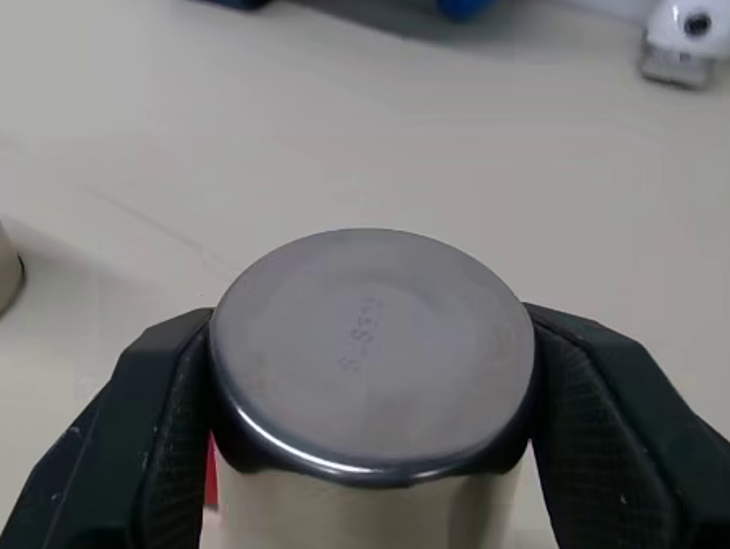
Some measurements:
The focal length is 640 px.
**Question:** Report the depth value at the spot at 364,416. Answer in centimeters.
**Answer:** 7.9

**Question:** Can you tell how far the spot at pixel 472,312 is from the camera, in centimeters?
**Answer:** 9.4

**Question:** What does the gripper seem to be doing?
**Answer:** It seems to be gripping a round object with a flat grey end.

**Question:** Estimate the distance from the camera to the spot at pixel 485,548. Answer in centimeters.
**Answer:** 9.4

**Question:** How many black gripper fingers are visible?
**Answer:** There are two black gripper fingers visible.

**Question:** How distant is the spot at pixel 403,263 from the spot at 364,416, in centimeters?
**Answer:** 3.0

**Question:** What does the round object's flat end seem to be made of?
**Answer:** It seems to be made of metal.

